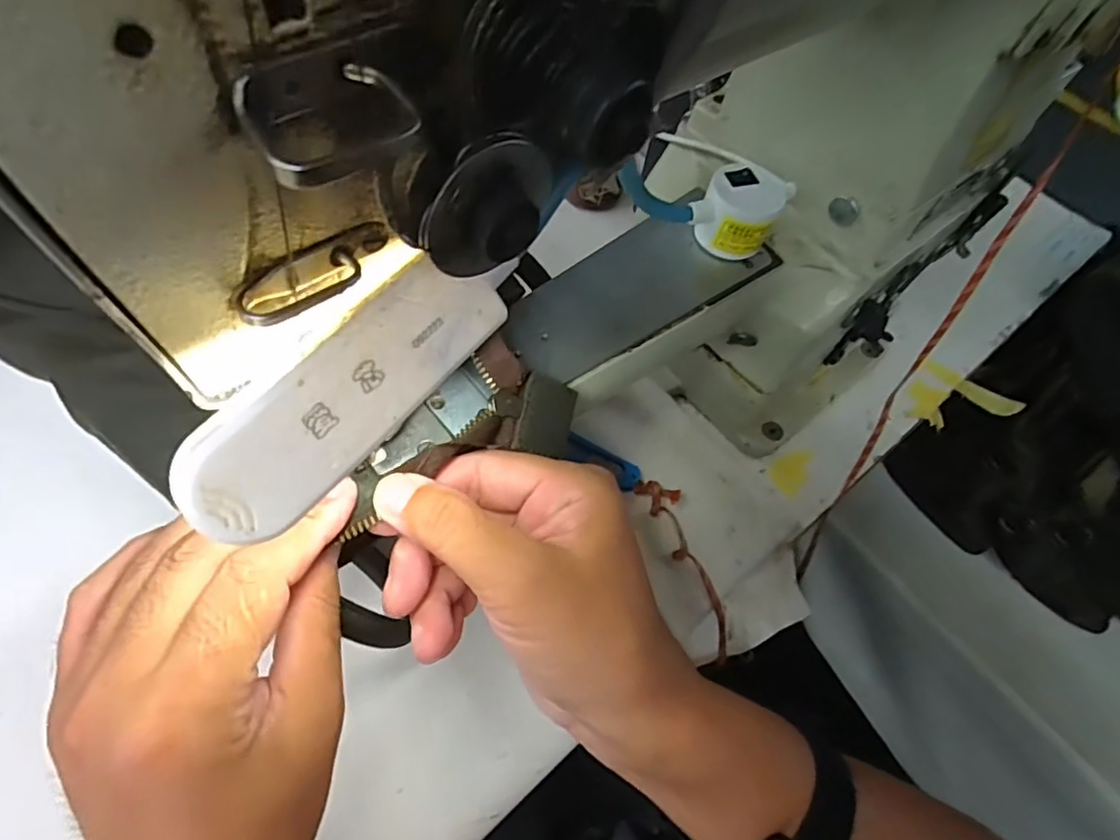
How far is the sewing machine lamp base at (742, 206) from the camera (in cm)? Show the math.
Opposite edges: (764, 168), (711, 255)
True span ~ 5.0 cm
Span in pixels = sqrt((764 - 711)**2 + (255 - 168)**2) = 102 px
Focal length ~ 600 px
Depth = focal length * true span / span in pixels = 600 * 5.0 / 102 = 29.4 cm
